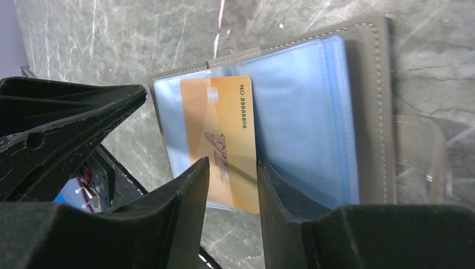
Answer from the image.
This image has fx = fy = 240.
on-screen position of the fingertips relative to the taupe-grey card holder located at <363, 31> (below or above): Below.
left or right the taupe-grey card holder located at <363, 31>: Right.
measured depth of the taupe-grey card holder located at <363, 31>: 10 cm.
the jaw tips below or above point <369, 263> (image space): Above.
